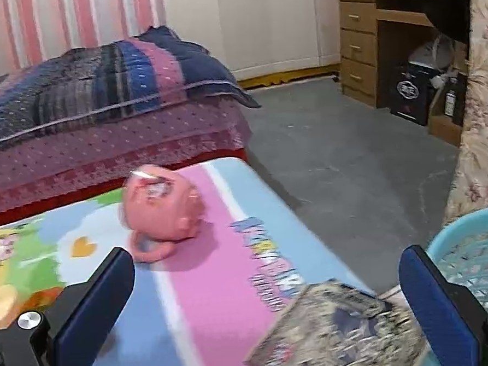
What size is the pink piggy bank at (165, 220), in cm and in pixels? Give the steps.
True span ≈ 9.7 cm
Opposite edges: (151, 164), (173, 252)
Span in pixels = √((173 - 151)² + (252 - 164)²) = 91 px
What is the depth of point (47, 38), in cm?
233.2
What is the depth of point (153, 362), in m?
0.224
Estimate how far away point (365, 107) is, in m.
2.061
